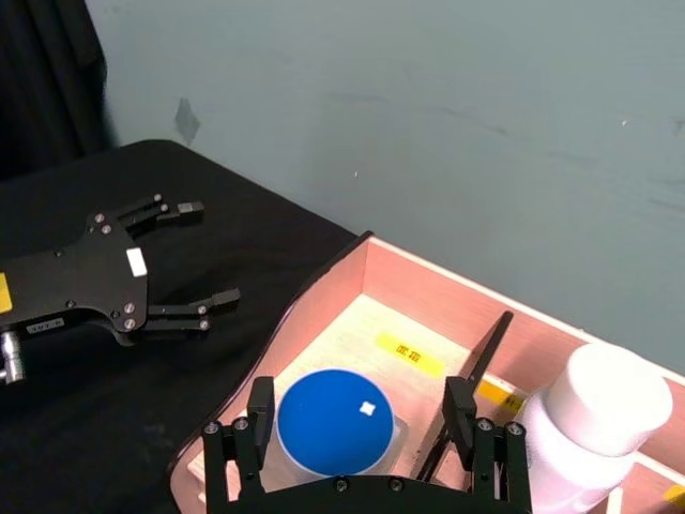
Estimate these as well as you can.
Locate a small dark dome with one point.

no small dark dome visible

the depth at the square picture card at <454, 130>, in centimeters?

can't see any square picture card

How far off is point <277, 15> from point <428, 224>, in centimeters?

28.8

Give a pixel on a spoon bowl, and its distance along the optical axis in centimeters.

can't see any spoon bowl

Has the black drape at <49, 81> got more than 150 cm of space between it and the camera?

no

